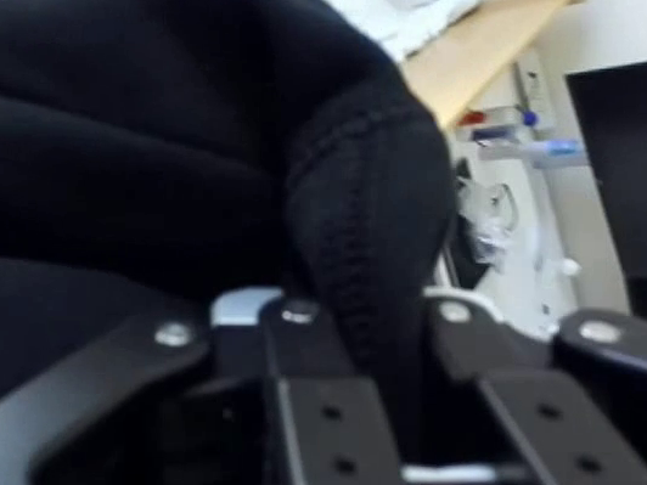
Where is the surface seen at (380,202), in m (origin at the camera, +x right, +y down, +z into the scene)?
(0.008, -0.006, 0.137)

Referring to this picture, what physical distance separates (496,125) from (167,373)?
194.2 centimetres

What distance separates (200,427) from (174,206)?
0.040 metres

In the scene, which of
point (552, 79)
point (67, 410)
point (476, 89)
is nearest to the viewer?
point (67, 410)

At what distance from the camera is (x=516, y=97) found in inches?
80.85

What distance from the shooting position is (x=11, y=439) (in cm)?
9.7

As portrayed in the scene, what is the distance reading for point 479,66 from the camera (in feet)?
6.051

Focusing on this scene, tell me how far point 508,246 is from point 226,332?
6.964 feet

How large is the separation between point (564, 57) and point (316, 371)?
6.997ft

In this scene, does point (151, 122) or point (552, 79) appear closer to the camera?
point (151, 122)

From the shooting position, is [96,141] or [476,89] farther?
[476,89]

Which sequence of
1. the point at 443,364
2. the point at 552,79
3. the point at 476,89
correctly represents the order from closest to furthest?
the point at 443,364, the point at 476,89, the point at 552,79

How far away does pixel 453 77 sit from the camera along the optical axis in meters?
1.831

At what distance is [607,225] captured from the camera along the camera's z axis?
90.98 inches

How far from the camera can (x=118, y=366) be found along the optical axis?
113 mm

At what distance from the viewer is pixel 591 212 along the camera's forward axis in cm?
242.7

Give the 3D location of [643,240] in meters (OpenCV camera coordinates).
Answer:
(0.746, -0.011, 2.292)

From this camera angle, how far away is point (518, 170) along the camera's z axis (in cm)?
230.4

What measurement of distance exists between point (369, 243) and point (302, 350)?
0.021m

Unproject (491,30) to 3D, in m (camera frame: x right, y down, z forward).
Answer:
(0.358, -0.463, 2.010)

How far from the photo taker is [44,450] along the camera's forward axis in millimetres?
96

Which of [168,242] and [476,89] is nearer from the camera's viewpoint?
[168,242]

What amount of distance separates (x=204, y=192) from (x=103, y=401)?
0.161 ft
